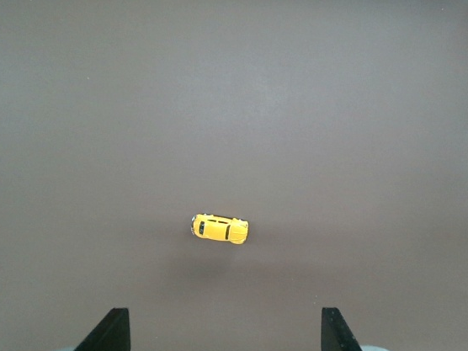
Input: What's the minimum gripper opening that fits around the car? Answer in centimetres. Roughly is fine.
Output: roughly 5 cm
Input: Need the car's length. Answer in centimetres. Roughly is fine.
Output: around 11 cm
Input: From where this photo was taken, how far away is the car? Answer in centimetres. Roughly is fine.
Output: The depth is 61 cm.
